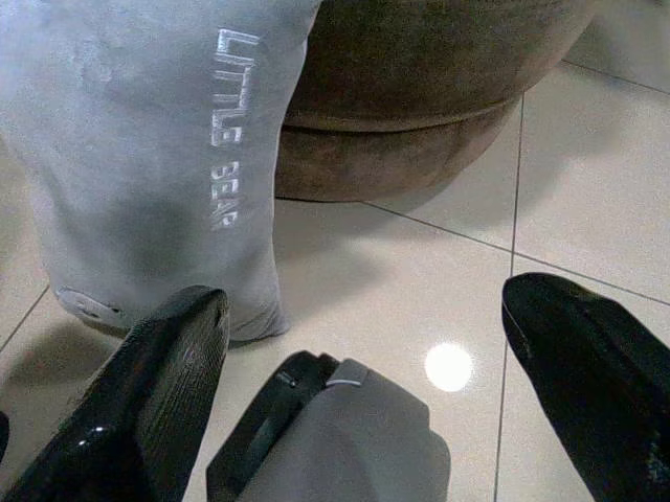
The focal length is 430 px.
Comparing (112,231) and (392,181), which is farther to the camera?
(392,181)

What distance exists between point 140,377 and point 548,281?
0.076 metres

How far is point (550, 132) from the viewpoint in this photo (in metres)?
0.819

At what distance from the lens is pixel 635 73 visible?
0.940 meters

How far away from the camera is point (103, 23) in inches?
9.87

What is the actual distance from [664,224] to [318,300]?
62.0cm

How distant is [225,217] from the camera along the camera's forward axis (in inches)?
13.57

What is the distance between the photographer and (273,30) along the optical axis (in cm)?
27.1

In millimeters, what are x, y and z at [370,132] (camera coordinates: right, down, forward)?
(41, -127, 474)

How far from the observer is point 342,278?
1.934 feet

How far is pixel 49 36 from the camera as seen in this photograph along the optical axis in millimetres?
255

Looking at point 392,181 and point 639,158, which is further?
point 639,158

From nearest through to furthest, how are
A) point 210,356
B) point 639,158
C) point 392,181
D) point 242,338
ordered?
point 210,356 → point 242,338 → point 392,181 → point 639,158

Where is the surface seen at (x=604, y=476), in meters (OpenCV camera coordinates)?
(0.045, 0.039, 0.070)

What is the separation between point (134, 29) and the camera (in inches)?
9.91

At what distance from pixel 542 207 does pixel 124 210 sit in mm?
649

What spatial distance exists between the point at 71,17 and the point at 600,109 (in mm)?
951
